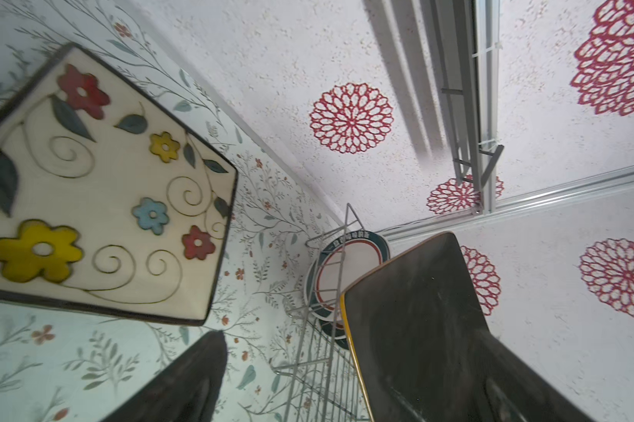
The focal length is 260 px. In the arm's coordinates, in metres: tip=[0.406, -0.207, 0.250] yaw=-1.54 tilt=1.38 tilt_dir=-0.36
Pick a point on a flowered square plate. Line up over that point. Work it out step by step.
Flowered square plate: pixel (112, 192)
Spot straight below the gripper: (23, 383)
Error right in the picture ≈ -0.021 m, ignoring height (the point only appears right of the landing spot because of the viewpoint)
Error up in the picture ≈ 0.143 m
Picture right, in the arm's axes = (cos(yaw), sin(yaw)) = (cos(-1.54), sin(-1.54)) = (0.031, -1.000)
Picture up, in the arm's axes = (-sin(yaw), cos(yaw)) = (1.000, 0.031)
Move = error right * picture right + error up * picture up = -0.021 * (0.031, -1.000) + 0.143 * (1.000, 0.031) = (0.142, 0.025) m
New position = tip + move = (0.406, -0.207) + (0.142, 0.025) = (0.548, -0.182) m
Length of the move = sqrt(0.142^2 + 0.025^2) = 0.144 m
Already lined up (within 0.02 m)? 0.144 >= 0.02, so no
